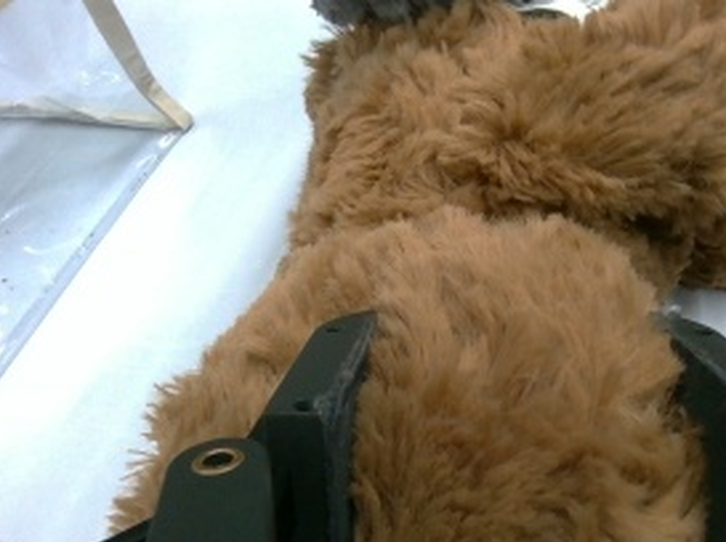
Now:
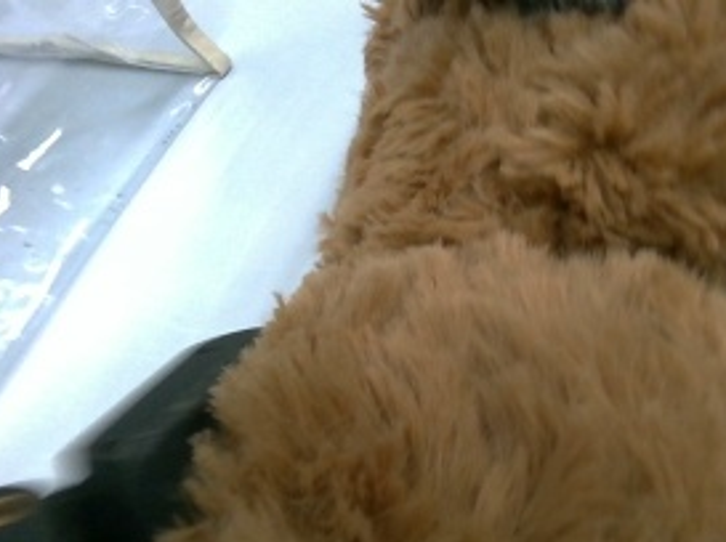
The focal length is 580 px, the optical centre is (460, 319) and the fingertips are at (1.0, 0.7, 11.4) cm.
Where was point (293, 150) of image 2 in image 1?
[251, 191]
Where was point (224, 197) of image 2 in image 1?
[196, 228]
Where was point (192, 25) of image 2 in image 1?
[158, 87]
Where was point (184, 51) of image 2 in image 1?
[151, 110]
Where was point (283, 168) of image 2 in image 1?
[242, 207]
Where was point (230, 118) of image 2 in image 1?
[192, 166]
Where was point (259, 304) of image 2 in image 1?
[227, 315]
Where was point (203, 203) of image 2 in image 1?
[169, 239]
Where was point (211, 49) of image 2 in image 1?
[175, 107]
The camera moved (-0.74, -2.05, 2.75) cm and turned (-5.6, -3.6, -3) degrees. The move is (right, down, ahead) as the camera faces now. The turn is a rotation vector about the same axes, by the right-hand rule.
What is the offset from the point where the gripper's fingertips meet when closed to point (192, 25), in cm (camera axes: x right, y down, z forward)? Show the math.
Match in image 1: (158, 87)
Lens distortion: small
Corrected for the turn = (158, 87) rotated by (5.6, 3.6, 3) degrees = (204, 12)
Shift in y = 12 − 25 = -13 px
Pixels from centre = 12 − 319 = -307 px
Depth = (focal length × move down − pixels from centre × move ahead) ÷ shift = (580 × (-2.05) − (-307) × 2.75) ÷ (-13) = (-1189 − (-844.25)) ÷ (-13) = -344.75 ÷ (-13) = 26.5 cm
Right of the camera ≈ -12.4 cm
Down from the camera ≈ -13.6 cm
From the fingertips = (right, down, depth) − fingertips = (-12.4, -13.6, 26.5) − (1.0, 0.7, 11.4) = (-13.4, -14.3, 15.1) cm
Between the fingers? no
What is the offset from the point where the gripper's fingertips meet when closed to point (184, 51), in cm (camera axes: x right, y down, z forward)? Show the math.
Match in image 1: (151, 110)
Lens distortion: small
Corrected for the turn = (151, 110) rotated by (5.6, 3.6, 3) degrees = (197, 36)
Shift in y = 36 − 51 = -15 px
Pixels from centre = 36 − 319 = -283 px
Depth = (focal length × move down − pixels from centre × move ahead) ÷ shift = (580 × (-2.05) − (-283) × 2.75) ÷ (-15) = (-1189 − (-778.25)) ÷ (-15) = -410.75 ÷ (-15) = 27.4 cm
Right of the camera = (x − centre x) × depth ÷ focal length = (184 − 460) × 27.4 ÷ 580 = -13.0 cm
Down from the camera = (y − centre y) × depth ÷ focal length = (51 − 319) × 27.4 ÷ 580 = -12.7 cm
From the fingertips = (right, down, depth) − fingertips = (-13.0, -12.7, 27.4) − (1.0, 0.7, 11.4) = (-14.0, -13.4, 16.0) cm
Between the fingers? no
